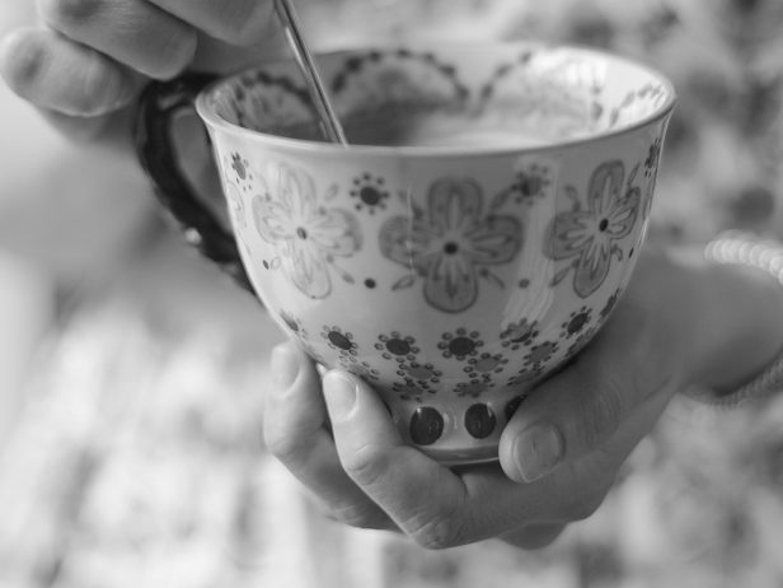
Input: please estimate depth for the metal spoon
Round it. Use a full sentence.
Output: In this image, the depth of the metal spoon is roughly 15 inches.
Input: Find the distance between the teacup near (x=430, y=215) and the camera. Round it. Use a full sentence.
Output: The distance between the camera and the teacup near (x=430, y=215) comes out to 13 inches.
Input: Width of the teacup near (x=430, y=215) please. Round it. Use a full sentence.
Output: The span of the teacup near (x=430, y=215) from edge to edge is 4 inches.
